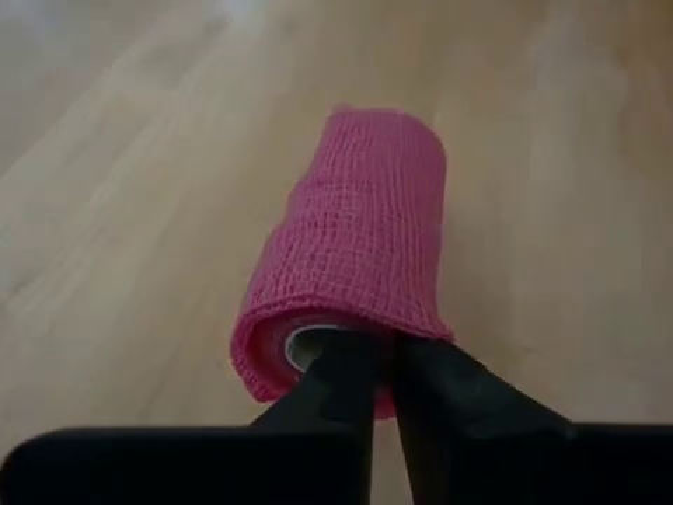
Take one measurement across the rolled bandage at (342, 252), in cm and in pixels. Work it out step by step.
Real size ≈ 4.5 cm
Opposite edges: (260, 256), (441, 248)
Size in the image = √((441 - 260)² + (256 - 248)²) = 181 px
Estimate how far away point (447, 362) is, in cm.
7.7
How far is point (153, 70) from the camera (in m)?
0.240
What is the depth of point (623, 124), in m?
0.208
